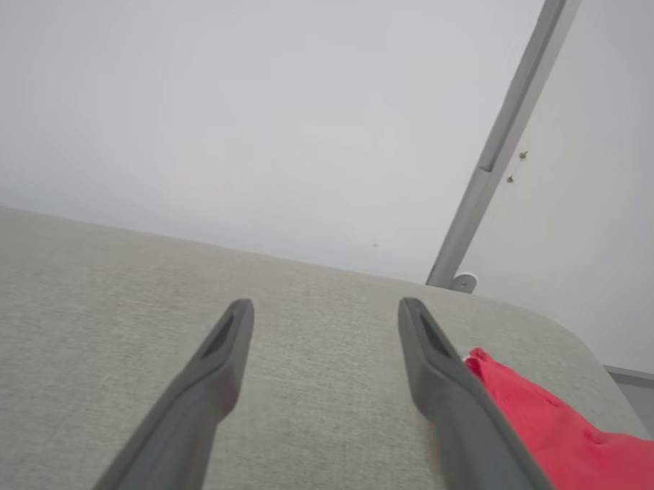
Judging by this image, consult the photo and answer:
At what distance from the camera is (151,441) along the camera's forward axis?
6.2cm

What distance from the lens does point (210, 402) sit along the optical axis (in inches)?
2.98

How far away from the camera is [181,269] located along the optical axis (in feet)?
1.111

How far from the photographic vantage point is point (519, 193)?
21.91 inches

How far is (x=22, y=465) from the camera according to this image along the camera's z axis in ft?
0.579

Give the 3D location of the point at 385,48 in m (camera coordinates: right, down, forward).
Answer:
(0.070, -0.235, 0.427)

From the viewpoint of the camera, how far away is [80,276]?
0.988 ft

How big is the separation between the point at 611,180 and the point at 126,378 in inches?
26.56

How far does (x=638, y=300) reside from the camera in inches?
25.64

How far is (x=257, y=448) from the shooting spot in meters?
0.210

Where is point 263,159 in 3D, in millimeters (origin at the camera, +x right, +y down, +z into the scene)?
(-89, -119, 498)

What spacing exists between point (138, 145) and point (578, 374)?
578mm

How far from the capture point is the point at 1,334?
0.772 feet

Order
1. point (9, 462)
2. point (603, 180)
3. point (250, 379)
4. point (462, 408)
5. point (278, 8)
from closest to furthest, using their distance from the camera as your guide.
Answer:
point (462, 408)
point (9, 462)
point (250, 379)
point (278, 8)
point (603, 180)

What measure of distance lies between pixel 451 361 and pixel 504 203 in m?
0.553

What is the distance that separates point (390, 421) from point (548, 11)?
0.493m

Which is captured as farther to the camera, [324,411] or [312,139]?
[312,139]

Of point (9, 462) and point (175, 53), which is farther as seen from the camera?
point (175, 53)

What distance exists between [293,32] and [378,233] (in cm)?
29.9

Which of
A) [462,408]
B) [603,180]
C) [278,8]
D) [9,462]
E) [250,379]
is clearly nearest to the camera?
[462,408]

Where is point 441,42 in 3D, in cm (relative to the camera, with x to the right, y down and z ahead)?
(13.8, -24.3, 42.7)

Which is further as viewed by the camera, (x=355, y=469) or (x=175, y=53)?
(x=175, y=53)

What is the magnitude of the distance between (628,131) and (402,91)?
1.120ft
